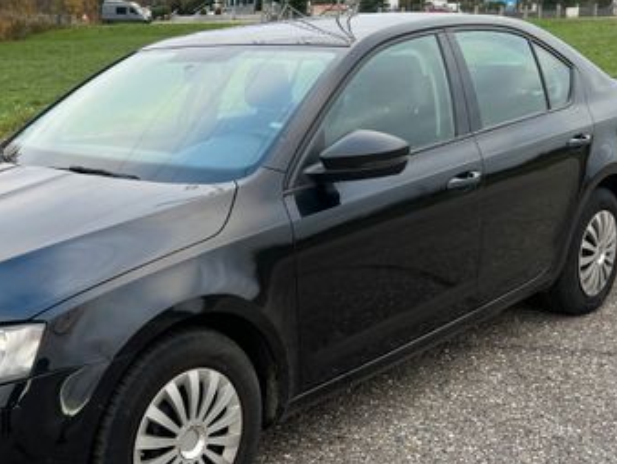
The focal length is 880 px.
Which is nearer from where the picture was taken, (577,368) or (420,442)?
(420,442)

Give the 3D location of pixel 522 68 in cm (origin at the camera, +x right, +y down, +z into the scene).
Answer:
(100, -77, 435)

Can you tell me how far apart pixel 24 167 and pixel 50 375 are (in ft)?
4.32

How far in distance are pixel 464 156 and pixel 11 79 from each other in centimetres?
1915

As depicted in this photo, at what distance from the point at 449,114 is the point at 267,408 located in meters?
1.52

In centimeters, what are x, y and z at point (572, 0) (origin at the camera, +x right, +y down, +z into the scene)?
(2299, -2027, 8216)

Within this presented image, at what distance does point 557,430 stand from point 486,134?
1.26 m

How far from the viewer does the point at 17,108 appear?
1411cm

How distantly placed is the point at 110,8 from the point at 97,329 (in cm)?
7673

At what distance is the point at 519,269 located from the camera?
4.11 m

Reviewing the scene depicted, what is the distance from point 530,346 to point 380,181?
1533 mm

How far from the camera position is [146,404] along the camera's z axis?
2.44m

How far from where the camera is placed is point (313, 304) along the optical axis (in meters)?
3.00

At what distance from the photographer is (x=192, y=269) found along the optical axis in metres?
2.57

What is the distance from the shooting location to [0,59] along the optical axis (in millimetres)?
28611

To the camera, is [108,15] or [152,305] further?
[108,15]

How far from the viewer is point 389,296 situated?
11.0 feet

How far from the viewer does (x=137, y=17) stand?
74702 mm

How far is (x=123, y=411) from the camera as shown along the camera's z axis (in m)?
2.38

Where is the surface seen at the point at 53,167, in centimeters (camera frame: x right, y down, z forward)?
(-96, -25, 325)

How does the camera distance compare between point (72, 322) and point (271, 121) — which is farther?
point (271, 121)

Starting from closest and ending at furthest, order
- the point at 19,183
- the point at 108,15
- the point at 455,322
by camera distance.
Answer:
the point at 19,183 → the point at 455,322 → the point at 108,15

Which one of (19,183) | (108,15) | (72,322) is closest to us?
(72,322)
